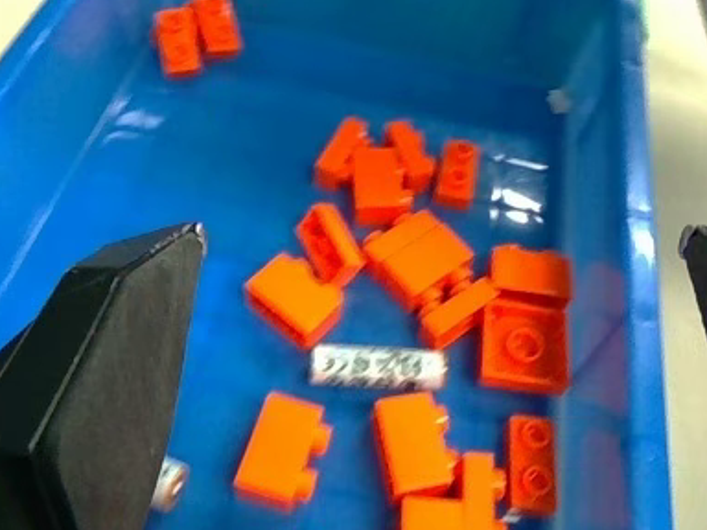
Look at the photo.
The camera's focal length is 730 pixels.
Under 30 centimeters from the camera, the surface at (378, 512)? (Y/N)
Y
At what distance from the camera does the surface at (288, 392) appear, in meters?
0.245 meters
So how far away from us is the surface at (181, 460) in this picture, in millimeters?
230 millimeters
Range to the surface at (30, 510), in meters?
0.063 meters
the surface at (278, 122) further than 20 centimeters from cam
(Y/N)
Y
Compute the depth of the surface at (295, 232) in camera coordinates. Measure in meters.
0.280 meters
